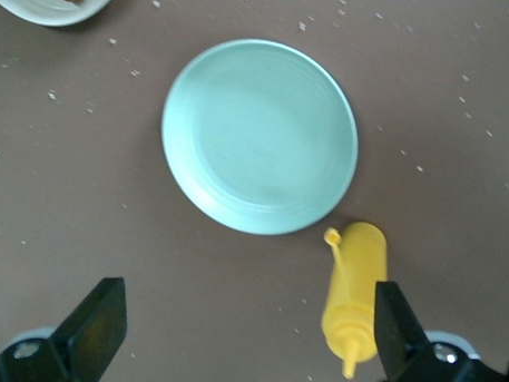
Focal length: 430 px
Question: Quick check: width of the mint-green plate in m?
Answer: about 0.197 meters

Question: distance camera the mint-green plate
(in m)
Answer: about 0.442 meters

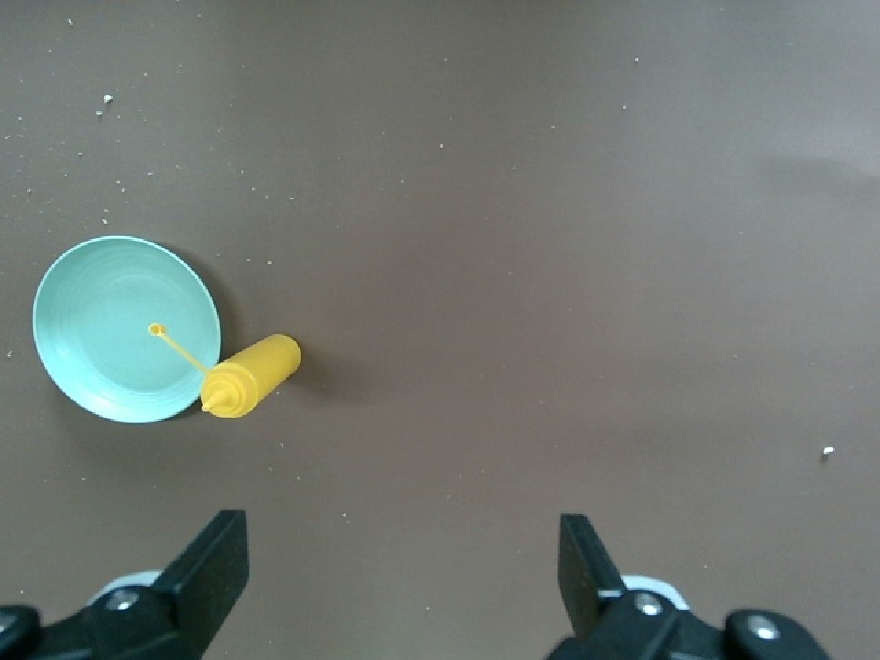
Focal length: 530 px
Question: distance camera the mint-green plate
(in m)
Answer: about 0.561 meters

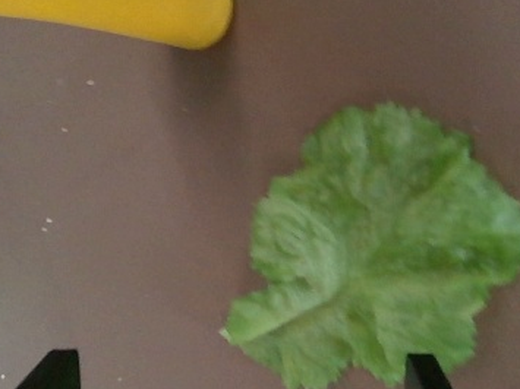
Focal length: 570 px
Question: distance camera the lettuce leaf
(in m)
Answer: about 0.251 meters

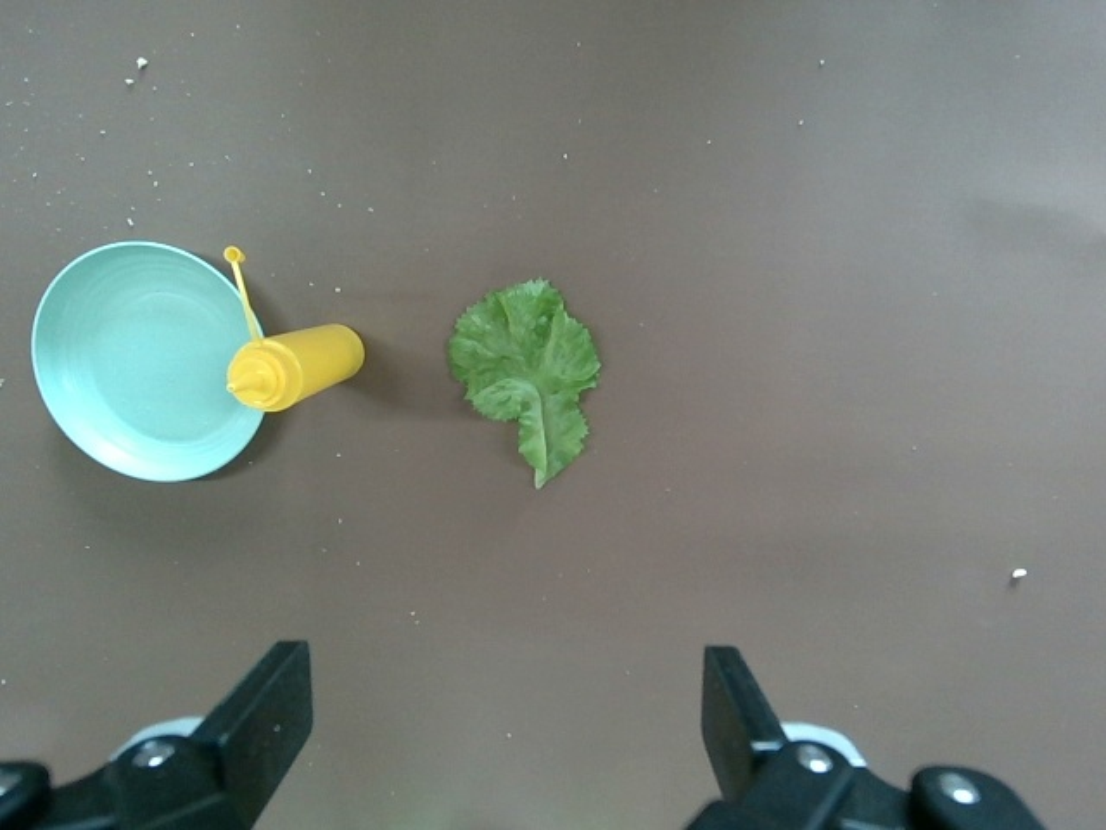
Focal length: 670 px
Question: distance camera the yellow squeeze bottle
(in m)
Answer: about 0.418 meters

